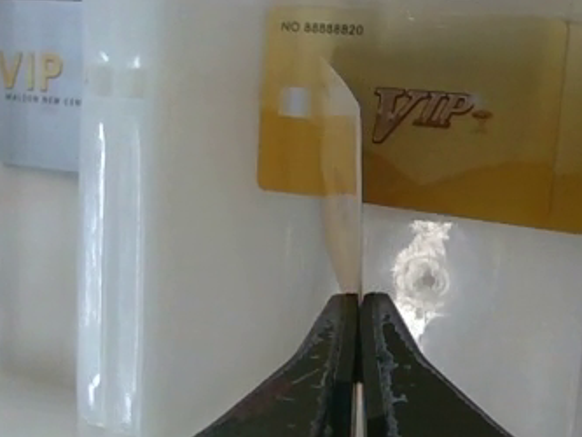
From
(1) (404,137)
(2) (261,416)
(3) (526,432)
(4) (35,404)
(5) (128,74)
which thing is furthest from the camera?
(4) (35,404)

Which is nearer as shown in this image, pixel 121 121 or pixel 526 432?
pixel 121 121

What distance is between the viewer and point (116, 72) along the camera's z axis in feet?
0.596

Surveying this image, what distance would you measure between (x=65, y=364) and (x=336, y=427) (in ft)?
0.786

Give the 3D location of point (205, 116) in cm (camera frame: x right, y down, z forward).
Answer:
(-2.1, -2.6, 19.7)

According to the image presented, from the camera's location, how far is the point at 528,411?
23.0 centimetres

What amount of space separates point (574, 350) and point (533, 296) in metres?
0.020

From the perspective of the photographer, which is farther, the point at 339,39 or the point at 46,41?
the point at 46,41

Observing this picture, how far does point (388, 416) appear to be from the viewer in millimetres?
86

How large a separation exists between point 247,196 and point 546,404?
111 millimetres

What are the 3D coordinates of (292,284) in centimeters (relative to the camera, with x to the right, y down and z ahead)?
(0.1, 2.2, 25.5)

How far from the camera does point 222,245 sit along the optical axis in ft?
0.703

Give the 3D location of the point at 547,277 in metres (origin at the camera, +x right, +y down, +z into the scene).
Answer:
(0.078, 0.018, 0.221)

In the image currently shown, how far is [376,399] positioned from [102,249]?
0.370 feet

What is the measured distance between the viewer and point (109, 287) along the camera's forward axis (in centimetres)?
19.1

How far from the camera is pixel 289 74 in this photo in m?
0.214

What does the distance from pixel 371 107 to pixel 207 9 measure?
51 millimetres

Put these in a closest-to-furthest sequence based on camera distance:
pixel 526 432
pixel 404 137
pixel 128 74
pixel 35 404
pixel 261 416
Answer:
pixel 261 416, pixel 128 74, pixel 404 137, pixel 526 432, pixel 35 404

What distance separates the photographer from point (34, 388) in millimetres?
307

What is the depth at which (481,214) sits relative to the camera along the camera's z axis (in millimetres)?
201

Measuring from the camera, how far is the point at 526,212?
196mm

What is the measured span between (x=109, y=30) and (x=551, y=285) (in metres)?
0.142
